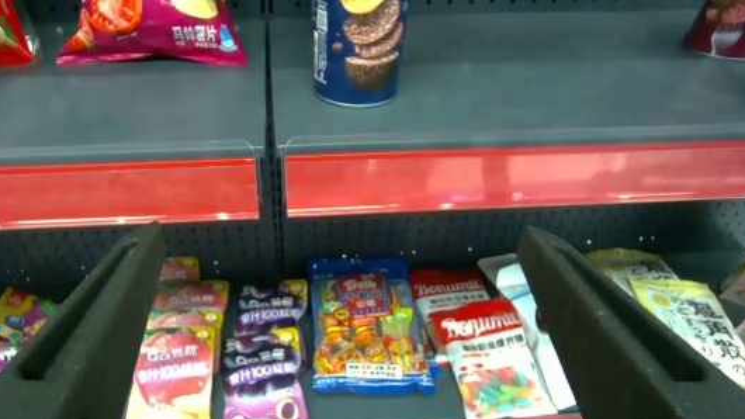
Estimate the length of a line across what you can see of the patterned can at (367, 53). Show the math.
Physical size ≈ 6.3 cm
Edges: (315, 53), (399, 53)
Size in pixels = 399 - 315 = 84 px
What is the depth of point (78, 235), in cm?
75.3
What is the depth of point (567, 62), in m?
0.422
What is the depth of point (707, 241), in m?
0.840
